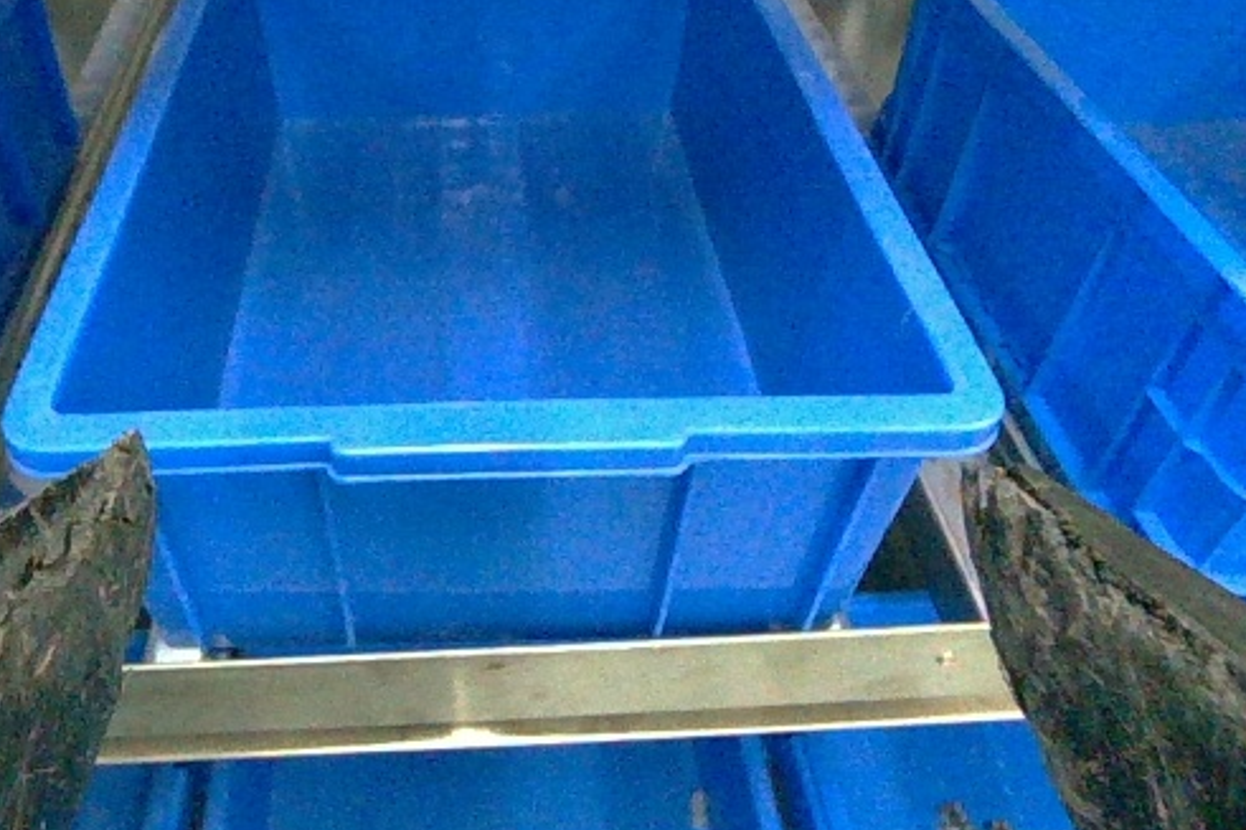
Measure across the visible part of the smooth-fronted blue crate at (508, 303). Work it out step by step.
Physical span ≈ 35.1 cm
Opposite edges: (58, 284), (929, 265)
Span in pixels = √((929 − 58)² + (284 − 265)²) = 871 px
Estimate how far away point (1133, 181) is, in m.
0.468
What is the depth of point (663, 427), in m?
0.343
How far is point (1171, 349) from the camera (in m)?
0.450
